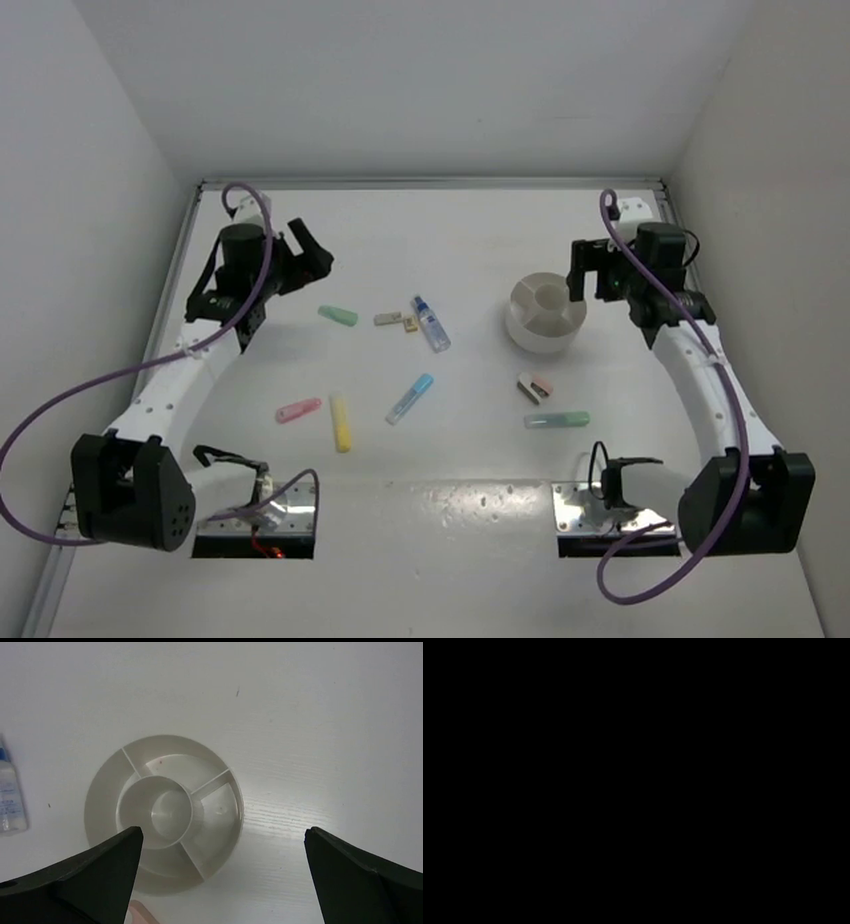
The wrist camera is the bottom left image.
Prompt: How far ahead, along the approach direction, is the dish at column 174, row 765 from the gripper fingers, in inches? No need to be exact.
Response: 6 in or so.

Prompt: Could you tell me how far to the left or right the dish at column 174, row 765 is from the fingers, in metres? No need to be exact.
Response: It comes to 0.06 m left.

